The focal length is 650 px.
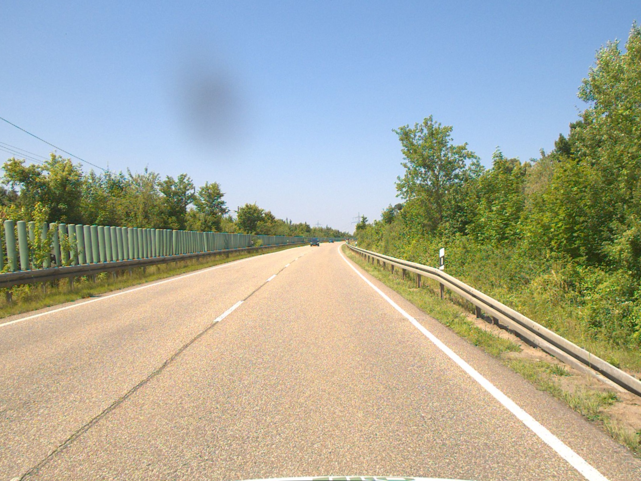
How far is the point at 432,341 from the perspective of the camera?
10026mm

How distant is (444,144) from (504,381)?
29.7m

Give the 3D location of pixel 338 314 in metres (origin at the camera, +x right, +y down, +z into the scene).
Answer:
(0.38, 1.47, 13.57)

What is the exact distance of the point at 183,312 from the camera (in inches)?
538

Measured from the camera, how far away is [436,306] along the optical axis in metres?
15.4

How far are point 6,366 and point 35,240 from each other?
10.3 metres

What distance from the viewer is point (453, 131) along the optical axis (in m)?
35.6

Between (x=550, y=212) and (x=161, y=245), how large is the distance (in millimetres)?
18708

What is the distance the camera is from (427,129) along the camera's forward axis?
37.0 m

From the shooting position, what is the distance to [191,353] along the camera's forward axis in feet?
28.6

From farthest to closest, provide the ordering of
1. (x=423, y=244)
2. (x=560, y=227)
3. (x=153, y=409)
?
(x=423, y=244)
(x=560, y=227)
(x=153, y=409)

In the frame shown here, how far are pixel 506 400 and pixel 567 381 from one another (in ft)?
4.15

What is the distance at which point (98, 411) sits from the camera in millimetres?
5748

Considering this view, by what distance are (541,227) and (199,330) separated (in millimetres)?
10827

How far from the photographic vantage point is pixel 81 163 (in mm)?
26583

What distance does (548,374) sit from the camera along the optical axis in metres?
7.69

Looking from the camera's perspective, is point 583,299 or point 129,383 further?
point 583,299

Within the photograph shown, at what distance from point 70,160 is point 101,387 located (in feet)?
70.3

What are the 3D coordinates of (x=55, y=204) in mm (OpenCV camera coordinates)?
(-10742, -1406, 26342)

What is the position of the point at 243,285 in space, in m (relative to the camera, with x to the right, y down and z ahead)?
(-2.58, 1.45, 21.72)

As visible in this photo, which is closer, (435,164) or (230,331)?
(230,331)

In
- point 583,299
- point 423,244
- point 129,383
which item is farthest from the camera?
point 423,244

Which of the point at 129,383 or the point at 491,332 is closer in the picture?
the point at 129,383
